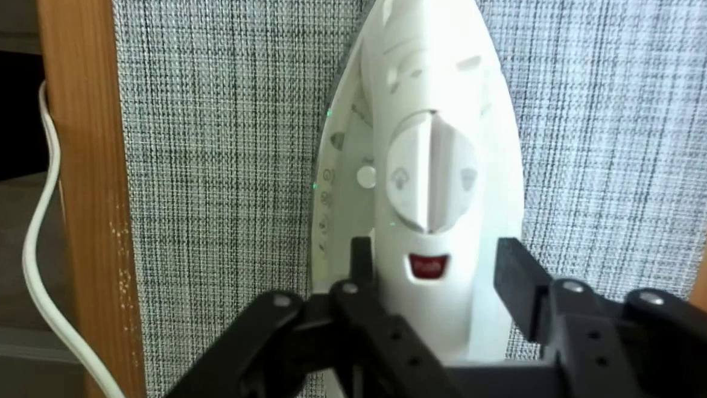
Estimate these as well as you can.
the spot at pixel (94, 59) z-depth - 9.5 inches
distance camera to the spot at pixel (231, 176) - 9.9 inches
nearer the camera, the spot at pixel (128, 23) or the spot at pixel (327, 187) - the spot at pixel (327, 187)
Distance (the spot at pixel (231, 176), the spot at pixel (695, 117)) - 9.8 inches
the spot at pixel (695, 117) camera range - 9.0 inches
